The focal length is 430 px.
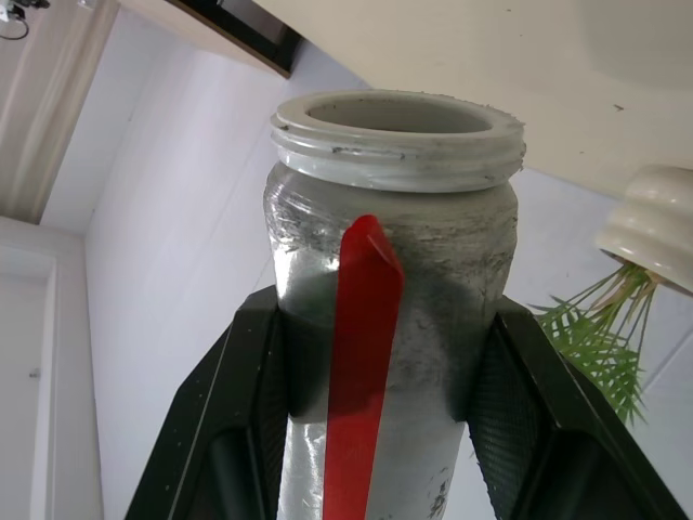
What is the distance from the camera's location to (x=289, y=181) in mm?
69

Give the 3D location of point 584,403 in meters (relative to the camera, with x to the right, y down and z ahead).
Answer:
(0.035, 0.021, 0.062)

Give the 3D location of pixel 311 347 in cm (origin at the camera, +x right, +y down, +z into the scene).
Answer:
(-0.6, 1.5, 7.3)

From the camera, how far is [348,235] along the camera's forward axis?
6.2 cm

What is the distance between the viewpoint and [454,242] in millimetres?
63

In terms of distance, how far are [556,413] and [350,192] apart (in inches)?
1.71

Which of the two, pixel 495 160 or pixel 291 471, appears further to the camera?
pixel 291 471

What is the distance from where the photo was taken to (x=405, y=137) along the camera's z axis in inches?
2.38

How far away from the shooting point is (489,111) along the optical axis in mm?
80

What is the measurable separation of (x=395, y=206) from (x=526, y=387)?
34 mm

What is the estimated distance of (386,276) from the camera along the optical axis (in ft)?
0.20

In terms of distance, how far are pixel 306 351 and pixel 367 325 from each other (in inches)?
0.55

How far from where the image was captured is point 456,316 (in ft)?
0.22

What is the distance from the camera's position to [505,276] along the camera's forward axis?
2.87 inches

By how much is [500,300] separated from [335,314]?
0.113 ft

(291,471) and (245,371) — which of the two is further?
(291,471)

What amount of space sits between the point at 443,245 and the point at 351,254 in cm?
1.4

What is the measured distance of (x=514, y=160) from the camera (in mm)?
67

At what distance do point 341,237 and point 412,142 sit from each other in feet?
0.06

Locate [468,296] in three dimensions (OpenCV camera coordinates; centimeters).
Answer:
(1.9, 0.6, 6.8)
